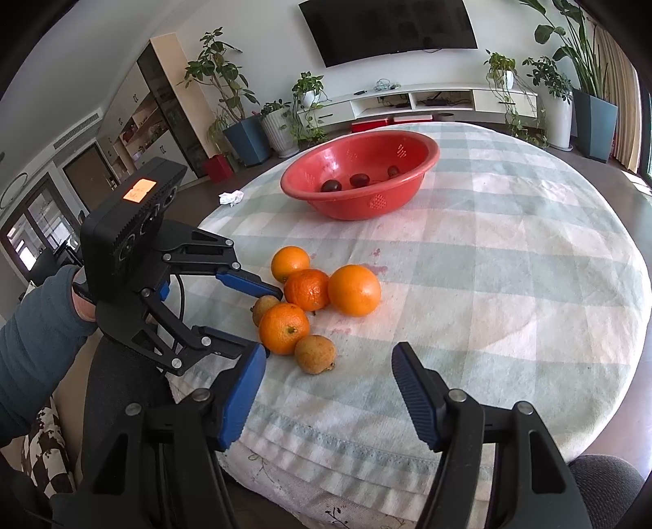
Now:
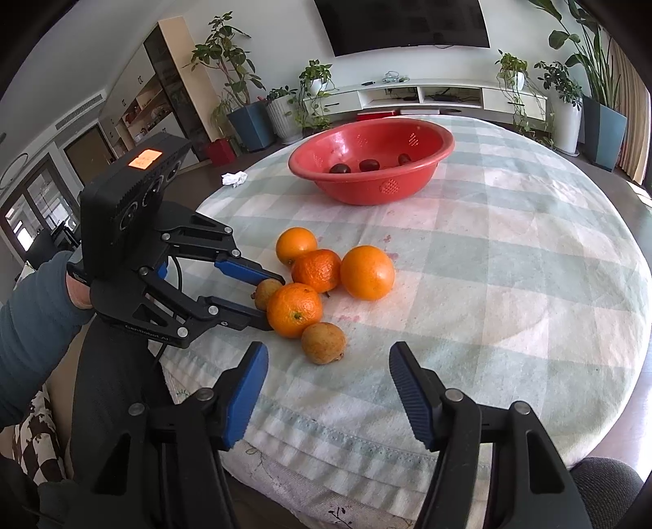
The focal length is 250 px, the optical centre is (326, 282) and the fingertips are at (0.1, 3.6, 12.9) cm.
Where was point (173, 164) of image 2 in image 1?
[169, 191]
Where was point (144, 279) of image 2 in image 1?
[146, 301]
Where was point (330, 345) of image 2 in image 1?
[318, 354]
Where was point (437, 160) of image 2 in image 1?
[424, 171]
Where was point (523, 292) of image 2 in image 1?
[510, 296]
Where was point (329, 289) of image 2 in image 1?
[317, 308]
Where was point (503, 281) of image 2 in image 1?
[489, 287]
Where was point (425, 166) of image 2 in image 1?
[412, 178]
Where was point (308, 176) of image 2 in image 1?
[299, 196]
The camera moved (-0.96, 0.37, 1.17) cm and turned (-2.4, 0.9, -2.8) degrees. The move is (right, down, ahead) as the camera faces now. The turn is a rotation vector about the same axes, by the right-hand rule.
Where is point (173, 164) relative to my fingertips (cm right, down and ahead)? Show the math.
In image 1: (169, 191)
Lens distortion: too large to triangulate
Depth: about 13.0 cm
Right of the camera: about -10.2 cm
Down from the camera: about -7.9 cm
Offset = (right, down, depth) - fingertips = (-10.2, -7.9, 13.0) - (0.1, 3.6, 12.9) = (-10.3, -11.5, 0.1) cm
Would closing now pinch that exact spot? no
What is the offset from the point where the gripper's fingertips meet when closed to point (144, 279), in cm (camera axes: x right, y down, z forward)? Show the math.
In image 1: (146, 301)
Lens distortion: too large to triangulate
Depth: about 13.6 cm
Right of the camera: about -12.3 cm
Down from the camera: about -0.2 cm
Offset = (right, down, depth) - fingertips = (-12.3, -0.2, 13.6) - (0.1, 3.6, 12.9) = (-12.4, -3.8, 0.7) cm
Would closing now pinch that exact spot? no
